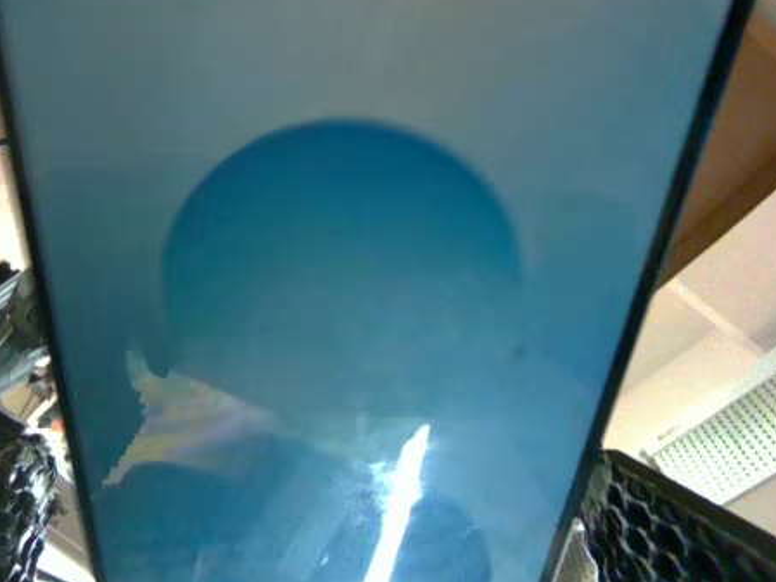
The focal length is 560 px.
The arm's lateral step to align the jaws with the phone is 0.5cm right.
